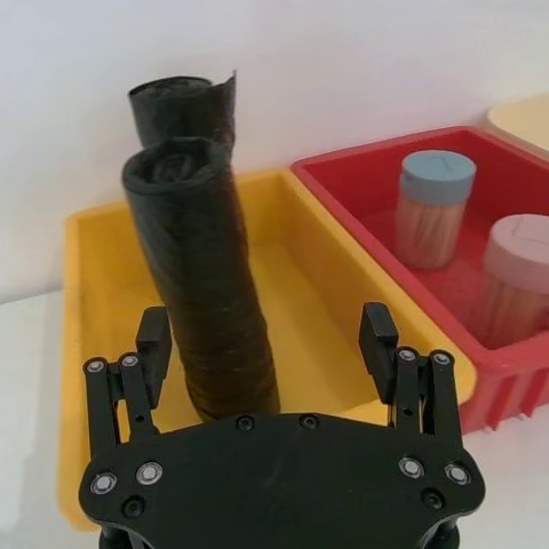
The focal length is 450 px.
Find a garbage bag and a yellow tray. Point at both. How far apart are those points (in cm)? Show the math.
Garbage bag: at (198, 287), depth ≈ 18.2 cm
Yellow tray: at (95, 344), depth ≈ 27.2 cm
Difference across the image ≈ 8.3 cm
Depth difference = 27.2 − 18.2 = 9.0 cm
Straight-line distance = √(difference across the image² + depth difference²) = √(8.3² + 9.0²) = 12.2 cm
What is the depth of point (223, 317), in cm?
19.5
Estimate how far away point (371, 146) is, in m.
0.39
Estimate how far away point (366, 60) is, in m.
0.36
